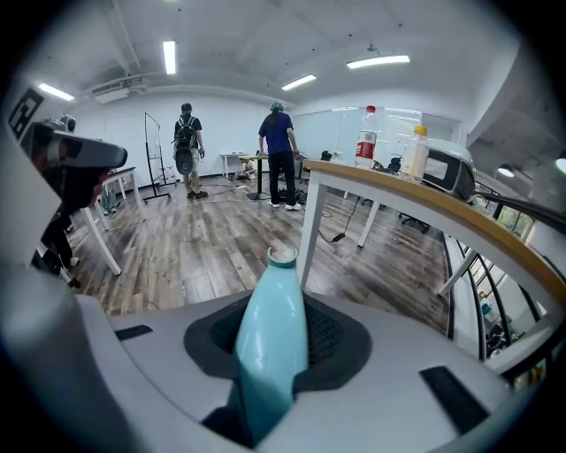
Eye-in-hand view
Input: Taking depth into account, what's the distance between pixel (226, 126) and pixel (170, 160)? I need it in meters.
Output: 2.081
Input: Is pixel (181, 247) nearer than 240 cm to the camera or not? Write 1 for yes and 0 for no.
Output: 1
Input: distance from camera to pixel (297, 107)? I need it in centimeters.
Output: 412.3
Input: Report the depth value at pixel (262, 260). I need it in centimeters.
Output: 104.4
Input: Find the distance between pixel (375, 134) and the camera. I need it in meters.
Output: 0.347
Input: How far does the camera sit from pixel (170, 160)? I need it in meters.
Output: 3.126
